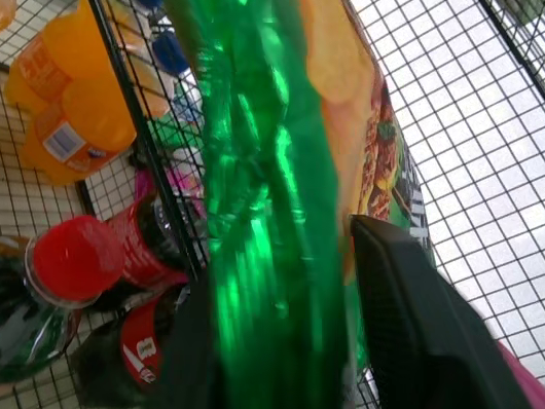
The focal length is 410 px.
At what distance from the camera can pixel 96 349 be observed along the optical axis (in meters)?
0.26

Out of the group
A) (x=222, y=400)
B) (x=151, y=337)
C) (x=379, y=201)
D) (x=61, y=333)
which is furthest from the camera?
(x=151, y=337)

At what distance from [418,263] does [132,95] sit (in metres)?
0.11

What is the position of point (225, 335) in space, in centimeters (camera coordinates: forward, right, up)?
(6.2, -0.7, -2.0)

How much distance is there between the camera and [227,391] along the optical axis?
2.39 inches

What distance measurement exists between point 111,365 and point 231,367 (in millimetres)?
223

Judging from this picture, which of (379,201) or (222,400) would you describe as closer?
(222,400)

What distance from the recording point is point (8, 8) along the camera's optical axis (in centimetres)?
22.0

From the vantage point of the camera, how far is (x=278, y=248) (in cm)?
6.2

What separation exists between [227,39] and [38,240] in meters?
0.13

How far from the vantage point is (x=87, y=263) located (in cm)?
15.3

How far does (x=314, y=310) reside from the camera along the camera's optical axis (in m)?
0.06

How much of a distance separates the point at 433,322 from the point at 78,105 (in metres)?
0.30

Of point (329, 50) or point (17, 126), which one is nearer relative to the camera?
point (329, 50)

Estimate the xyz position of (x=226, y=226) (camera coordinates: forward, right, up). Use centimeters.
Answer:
(6.3, -0.7, -0.3)

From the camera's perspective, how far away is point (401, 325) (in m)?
0.06

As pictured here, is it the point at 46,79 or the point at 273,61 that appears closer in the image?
the point at 273,61

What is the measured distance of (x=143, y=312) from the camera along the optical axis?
0.804ft

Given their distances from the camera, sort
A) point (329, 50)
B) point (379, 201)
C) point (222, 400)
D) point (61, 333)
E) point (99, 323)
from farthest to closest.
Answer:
point (99, 323), point (61, 333), point (379, 201), point (329, 50), point (222, 400)

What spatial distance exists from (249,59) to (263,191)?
2.2 centimetres

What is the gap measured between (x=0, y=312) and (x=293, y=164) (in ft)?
0.48

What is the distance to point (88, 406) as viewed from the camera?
0.28m

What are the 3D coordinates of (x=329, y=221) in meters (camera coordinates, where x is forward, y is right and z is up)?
(0.066, 0.009, -0.003)
